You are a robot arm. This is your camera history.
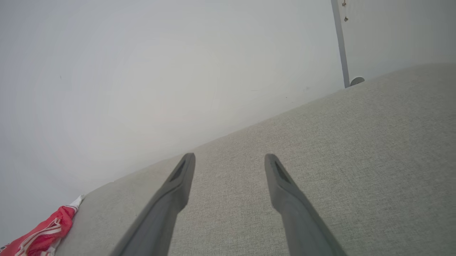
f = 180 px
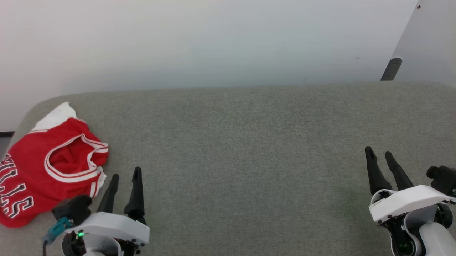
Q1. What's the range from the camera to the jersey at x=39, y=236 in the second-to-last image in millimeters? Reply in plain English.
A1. From where the picture was taken, the jersey at x=39, y=236 in the second-to-last image is about 357 millimeters away.

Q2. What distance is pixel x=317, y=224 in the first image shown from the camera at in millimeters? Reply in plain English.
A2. The estimated depth of pixel x=317, y=224 in the first image shown from the camera is 61 millimeters.

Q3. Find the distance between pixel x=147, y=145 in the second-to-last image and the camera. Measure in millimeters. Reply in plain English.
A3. From the lens, pixel x=147, y=145 in the second-to-last image is about 612 millimeters away.

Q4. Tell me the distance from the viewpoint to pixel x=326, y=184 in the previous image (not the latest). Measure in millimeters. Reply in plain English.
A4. The z-distance from the camera to pixel x=326, y=184 in the previous image (not the latest) is 201 millimeters.

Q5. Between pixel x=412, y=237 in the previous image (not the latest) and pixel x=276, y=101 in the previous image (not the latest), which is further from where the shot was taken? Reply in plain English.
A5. As for pixel x=276, y=101 in the previous image (not the latest) and pixel x=412, y=237 in the previous image (not the latest), the farther away is pixel x=276, y=101 in the previous image (not the latest).

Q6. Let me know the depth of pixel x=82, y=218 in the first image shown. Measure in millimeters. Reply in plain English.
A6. Seen from the camera, pixel x=82, y=218 in the first image shown lies at a depth of 441 millimeters.

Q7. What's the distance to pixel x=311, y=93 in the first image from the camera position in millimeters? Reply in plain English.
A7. Along the camera's viewing axis, pixel x=311, y=93 in the first image is 515 millimeters out.

